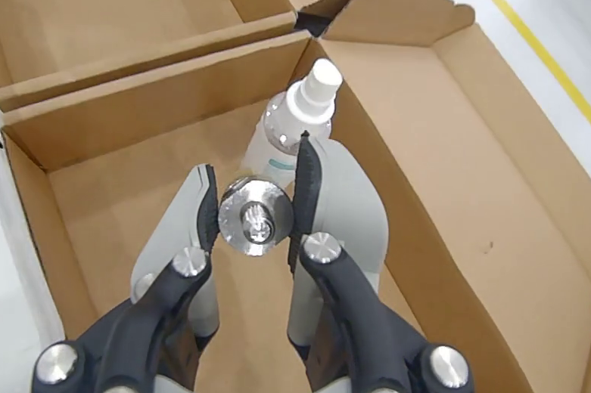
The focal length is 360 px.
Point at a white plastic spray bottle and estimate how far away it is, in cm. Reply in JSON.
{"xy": [306, 107], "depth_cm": 17.8}
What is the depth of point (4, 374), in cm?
21.3
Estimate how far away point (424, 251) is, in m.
0.245
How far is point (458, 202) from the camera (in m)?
0.262
